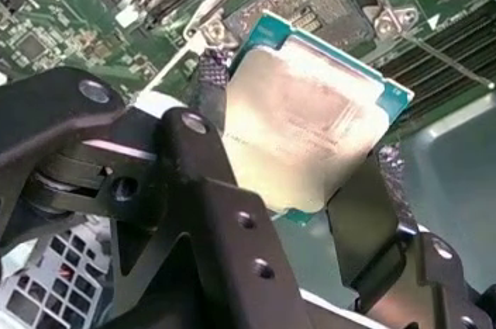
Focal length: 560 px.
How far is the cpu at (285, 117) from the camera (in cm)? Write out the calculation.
Actual size ≈ 4.1 cm
Opposite edges: (228, 84), (360, 161)
Apparent size = √((360 - 228)² + (161 - 84)²) = 153 px
Depth = focal length · actual size / apparent size = 560 · 4.1 / 153 = 15.0 cm
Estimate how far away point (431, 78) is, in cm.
29.4
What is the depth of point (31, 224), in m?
0.098
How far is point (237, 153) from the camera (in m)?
0.148
